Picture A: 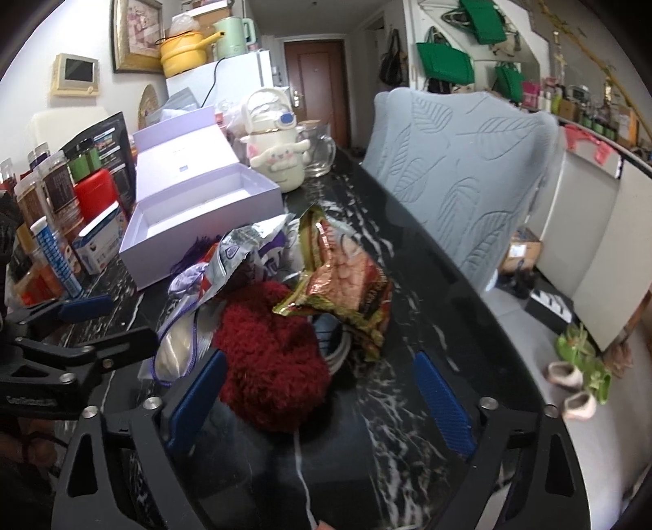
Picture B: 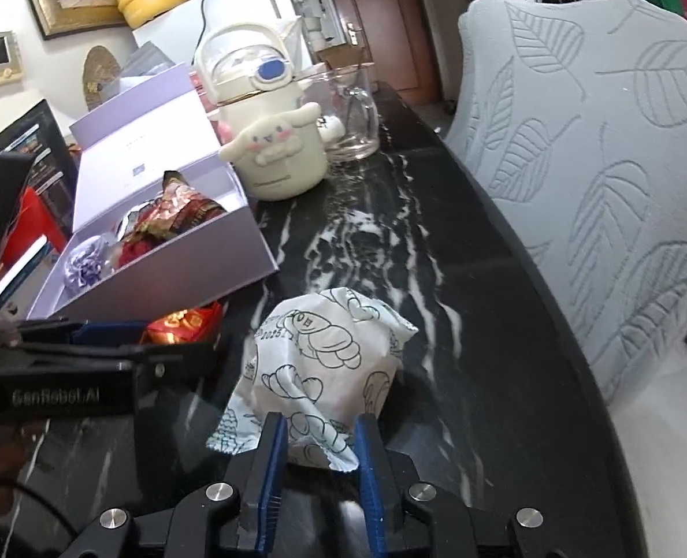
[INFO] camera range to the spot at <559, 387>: 141 millimetres
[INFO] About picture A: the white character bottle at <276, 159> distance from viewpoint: 359 millimetres
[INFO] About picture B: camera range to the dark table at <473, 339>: 175 millimetres
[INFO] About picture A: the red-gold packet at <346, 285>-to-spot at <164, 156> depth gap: 295 millimetres
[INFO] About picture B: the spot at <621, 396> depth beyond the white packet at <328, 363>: 74 millimetres
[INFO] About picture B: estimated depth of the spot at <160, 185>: 387 millimetres
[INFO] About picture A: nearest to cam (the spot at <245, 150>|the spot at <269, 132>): the spot at <269, 132>
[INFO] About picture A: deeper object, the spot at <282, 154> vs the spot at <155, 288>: the spot at <282, 154>
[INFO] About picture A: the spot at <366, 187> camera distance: 423 millimetres
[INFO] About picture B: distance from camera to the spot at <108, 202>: 376 millimetres
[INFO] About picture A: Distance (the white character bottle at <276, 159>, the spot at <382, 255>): 232 millimetres
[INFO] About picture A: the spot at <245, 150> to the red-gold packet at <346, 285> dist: 590 millimetres
